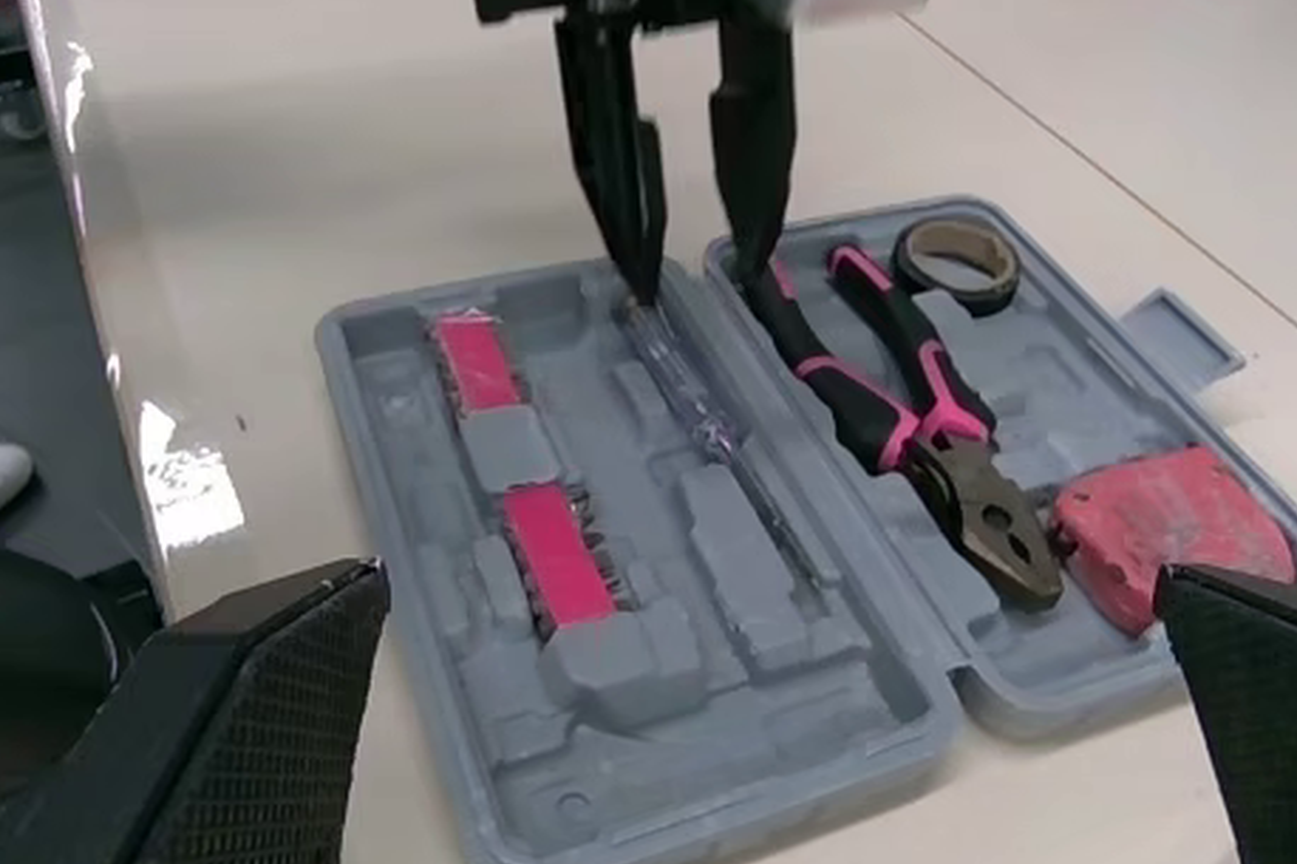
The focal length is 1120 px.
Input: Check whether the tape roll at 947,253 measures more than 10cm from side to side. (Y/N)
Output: N
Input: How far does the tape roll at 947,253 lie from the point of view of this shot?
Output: approximately 0.401m
